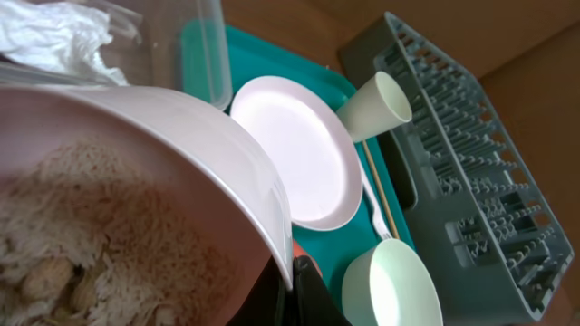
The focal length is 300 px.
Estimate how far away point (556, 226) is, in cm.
66.7
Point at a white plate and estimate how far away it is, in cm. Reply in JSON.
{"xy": [285, 116], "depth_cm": 35.3}
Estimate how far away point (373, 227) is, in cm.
38.0
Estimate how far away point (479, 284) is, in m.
0.369
